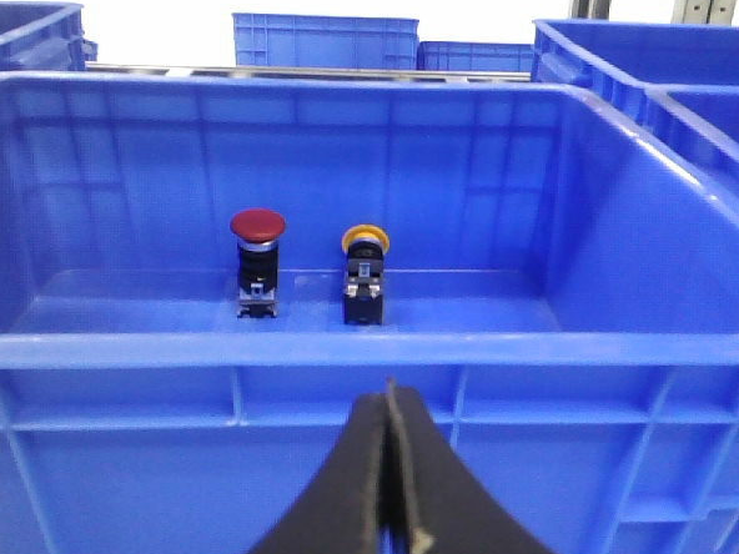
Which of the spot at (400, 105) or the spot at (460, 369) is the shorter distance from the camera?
The spot at (460, 369).

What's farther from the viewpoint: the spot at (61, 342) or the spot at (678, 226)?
The spot at (678, 226).

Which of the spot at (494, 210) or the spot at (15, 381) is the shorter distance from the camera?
The spot at (15, 381).

